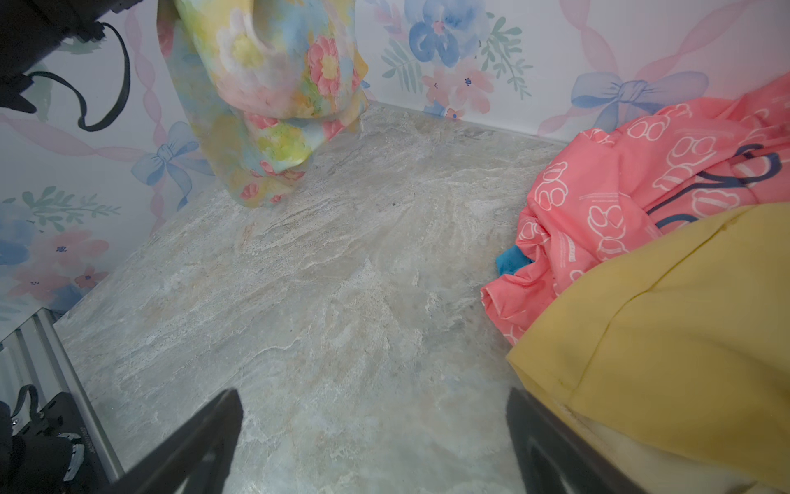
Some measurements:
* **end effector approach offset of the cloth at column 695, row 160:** 8.7 in
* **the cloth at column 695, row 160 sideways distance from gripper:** right: 12.9 in
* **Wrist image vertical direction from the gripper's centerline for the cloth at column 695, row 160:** up
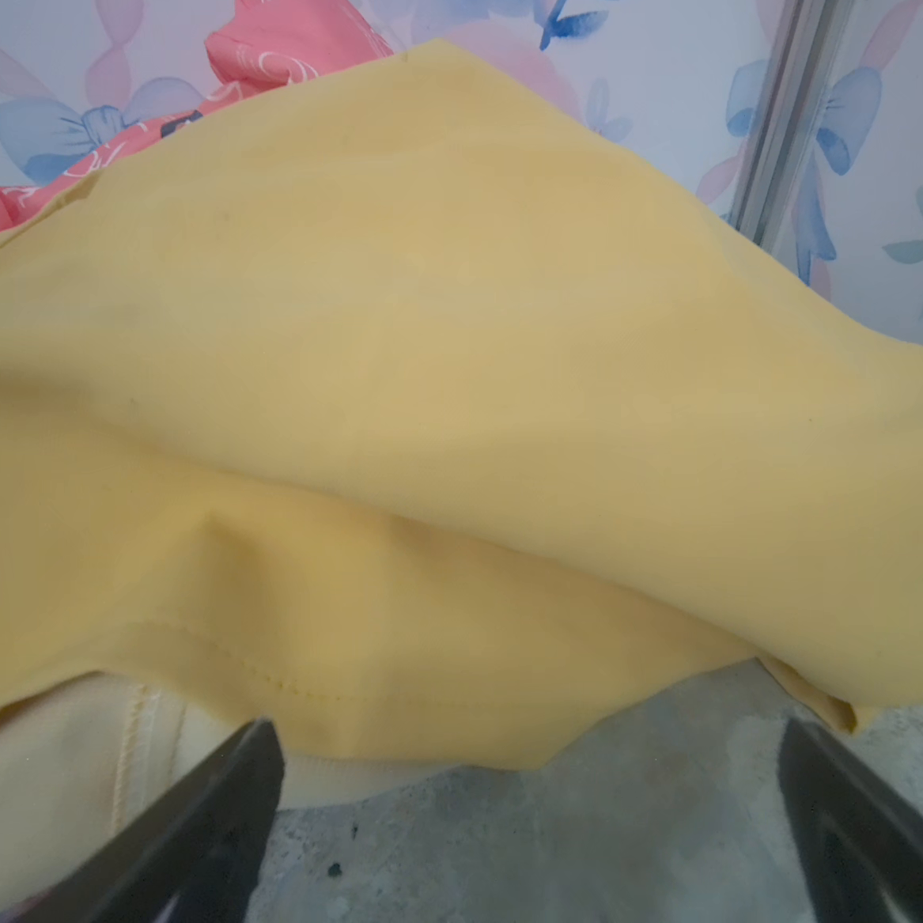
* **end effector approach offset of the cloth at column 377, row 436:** 2.0 in
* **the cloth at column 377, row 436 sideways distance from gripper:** left: 1.3 in
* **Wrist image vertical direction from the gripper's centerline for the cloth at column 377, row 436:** up
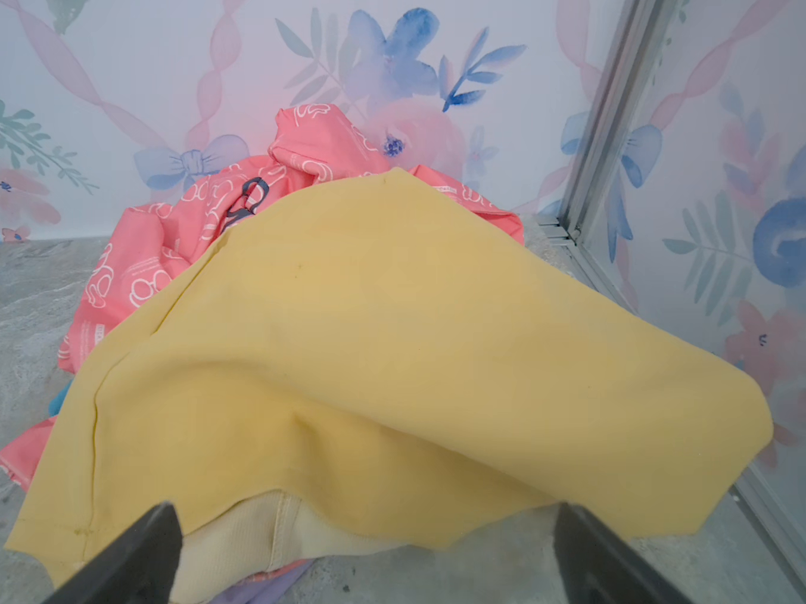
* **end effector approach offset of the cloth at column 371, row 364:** 4.6 in
